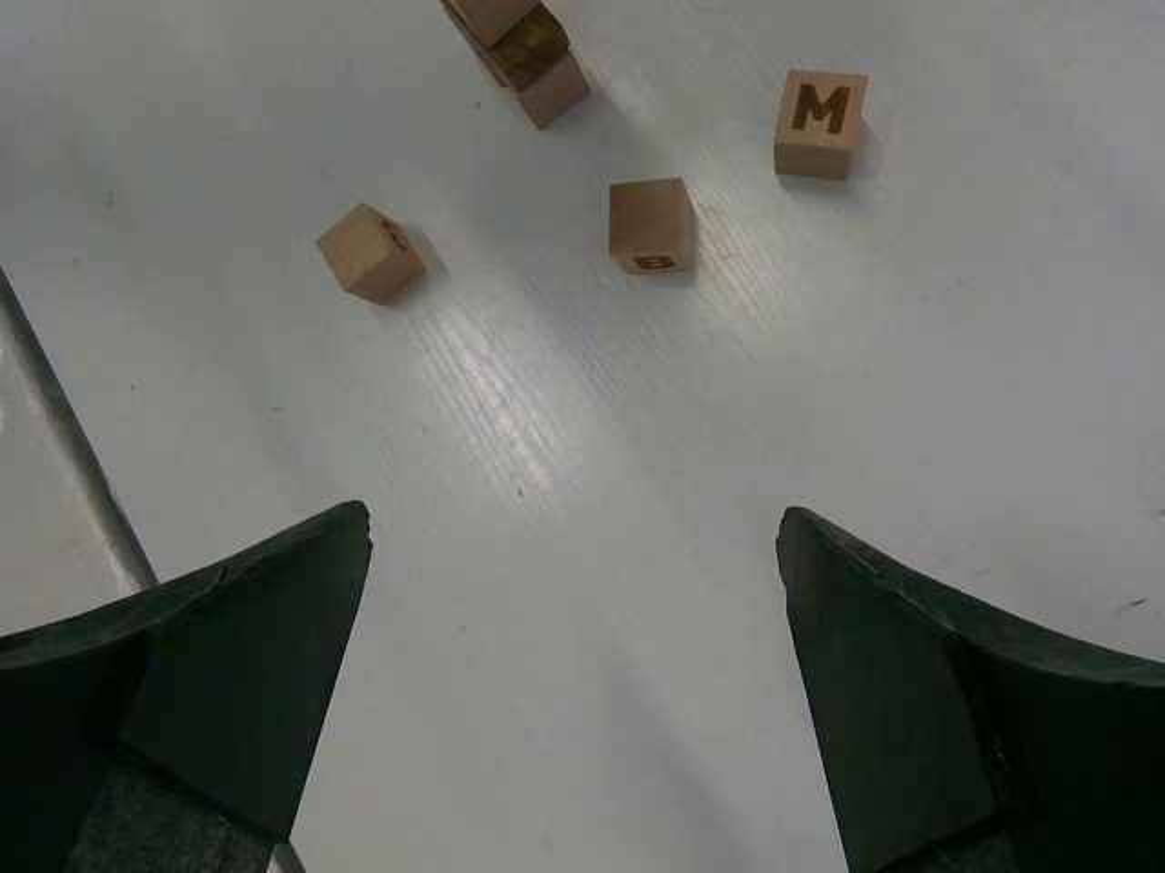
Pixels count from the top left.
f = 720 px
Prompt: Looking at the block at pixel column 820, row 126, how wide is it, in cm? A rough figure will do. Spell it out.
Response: three centimetres

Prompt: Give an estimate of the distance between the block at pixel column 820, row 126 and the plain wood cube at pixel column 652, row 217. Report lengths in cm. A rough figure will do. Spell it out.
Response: seven centimetres

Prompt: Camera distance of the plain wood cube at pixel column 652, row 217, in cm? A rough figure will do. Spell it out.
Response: twenty-eight centimetres

